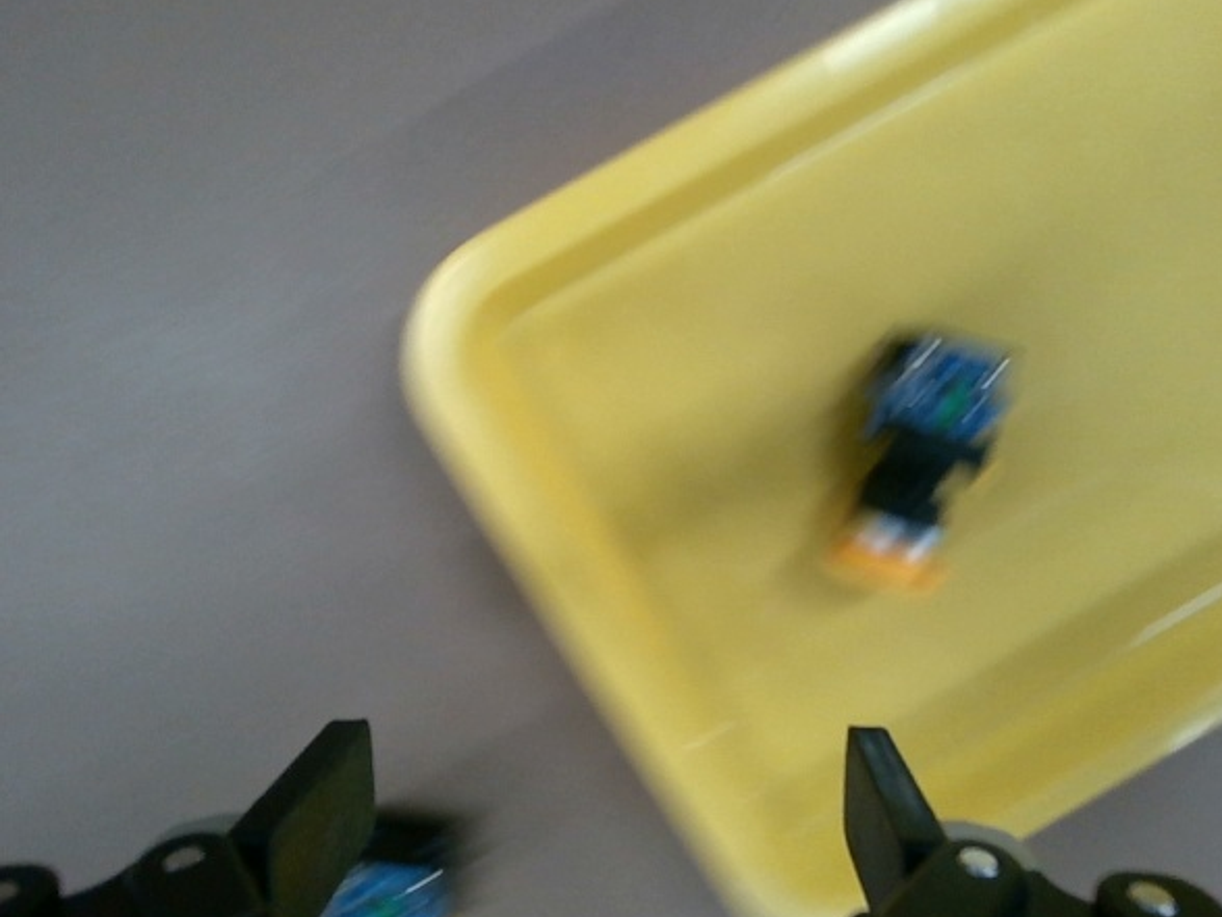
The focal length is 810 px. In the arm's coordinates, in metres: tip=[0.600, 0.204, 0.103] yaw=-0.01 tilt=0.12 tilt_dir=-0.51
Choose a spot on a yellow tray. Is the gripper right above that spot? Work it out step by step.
Yellow tray: at (1060, 156)
Going straight down, the gripper lands at: (602, 601)
Error right in the picture ≈ 0.155 m
Error up in the picture ≈ 0.136 m
Picture right, in the arm's axes = (cos(yaw), sin(yaw)) = (cos(-0.01), sin(-0.01)) = (1.000, -0.010)
Picture up, in the arm's axes = (-sin(yaw), cos(yaw)) = (0.010, 1.000)
Move = error right × picture right + error up × picture up = 0.155 × (1.000, -0.010) + 0.136 × (0.010, 1.000) = (0.156, 0.134) m
Goal = tip + move = (0.600, 0.204) + (0.156, 0.134) = (0.756, 0.338) m
Length of the move = √(0.156² + 0.134²) = 0.206 m
Lined up (within 0.02 m)? 0.206 ≥ 0.02, so no
